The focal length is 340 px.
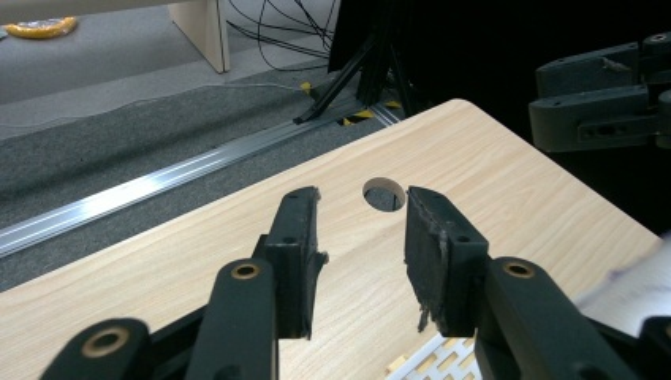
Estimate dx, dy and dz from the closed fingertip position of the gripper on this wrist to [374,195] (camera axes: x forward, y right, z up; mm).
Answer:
(291, 36, 1)

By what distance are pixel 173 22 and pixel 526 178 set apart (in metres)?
1.875

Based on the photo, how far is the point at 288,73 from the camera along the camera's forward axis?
5.255 feet

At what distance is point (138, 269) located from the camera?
0.293 metres

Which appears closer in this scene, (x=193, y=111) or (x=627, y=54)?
(x=627, y=54)

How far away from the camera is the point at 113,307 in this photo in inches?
10.65

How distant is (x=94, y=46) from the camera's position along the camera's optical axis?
4.982ft

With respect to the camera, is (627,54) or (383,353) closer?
(627,54)

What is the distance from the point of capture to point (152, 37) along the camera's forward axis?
1.636 metres

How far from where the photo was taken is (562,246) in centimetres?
38.0

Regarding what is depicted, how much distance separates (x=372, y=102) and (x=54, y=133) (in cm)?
118.7

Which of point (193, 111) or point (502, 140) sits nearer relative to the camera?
point (502, 140)

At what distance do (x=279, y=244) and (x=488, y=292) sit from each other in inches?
1.71

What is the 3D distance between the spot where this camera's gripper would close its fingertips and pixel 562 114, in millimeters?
100

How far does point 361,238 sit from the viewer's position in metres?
0.348

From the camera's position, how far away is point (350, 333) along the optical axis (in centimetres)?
28.6

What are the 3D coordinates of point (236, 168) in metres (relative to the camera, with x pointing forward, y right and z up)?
(1.203, -0.346, 0.076)

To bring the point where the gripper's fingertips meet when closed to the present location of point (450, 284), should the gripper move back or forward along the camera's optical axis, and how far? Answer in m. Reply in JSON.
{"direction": "back", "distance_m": 0.037}

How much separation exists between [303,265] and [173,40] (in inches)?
74.76

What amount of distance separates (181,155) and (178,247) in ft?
3.239

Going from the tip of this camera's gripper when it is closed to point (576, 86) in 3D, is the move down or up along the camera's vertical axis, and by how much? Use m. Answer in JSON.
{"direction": "up", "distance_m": 0.055}

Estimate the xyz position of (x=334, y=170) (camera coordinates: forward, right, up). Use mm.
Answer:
(401, -1, 23)

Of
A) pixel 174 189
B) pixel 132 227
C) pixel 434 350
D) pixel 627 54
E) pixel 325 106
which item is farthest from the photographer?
pixel 325 106

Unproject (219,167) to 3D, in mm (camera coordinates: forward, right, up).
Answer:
(1186, -402, 80)

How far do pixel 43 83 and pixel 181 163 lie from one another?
27.71 inches

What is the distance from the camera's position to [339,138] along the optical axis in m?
1.377

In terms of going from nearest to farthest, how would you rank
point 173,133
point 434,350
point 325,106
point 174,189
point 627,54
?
point 627,54 → point 434,350 → point 174,189 → point 173,133 → point 325,106
